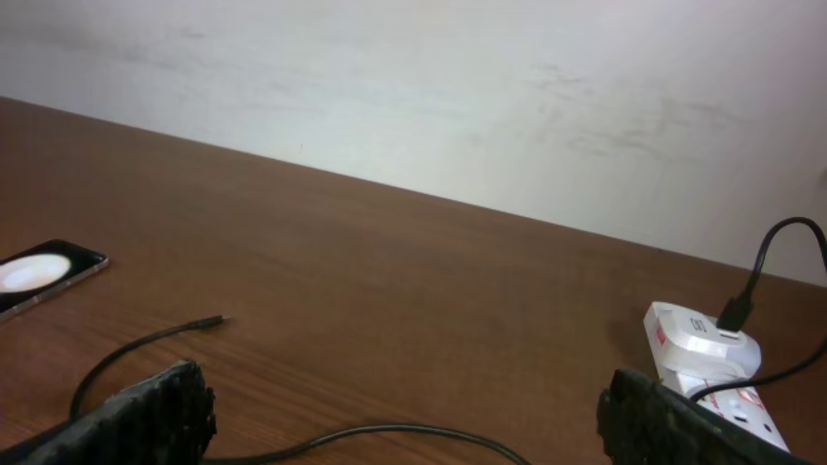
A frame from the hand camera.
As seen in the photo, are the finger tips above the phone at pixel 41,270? nope
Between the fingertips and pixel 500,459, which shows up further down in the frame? pixel 500,459
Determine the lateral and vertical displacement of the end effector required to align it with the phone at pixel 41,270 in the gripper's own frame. left 32.9 cm, then down 11.4 cm
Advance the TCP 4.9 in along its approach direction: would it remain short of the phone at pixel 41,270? yep
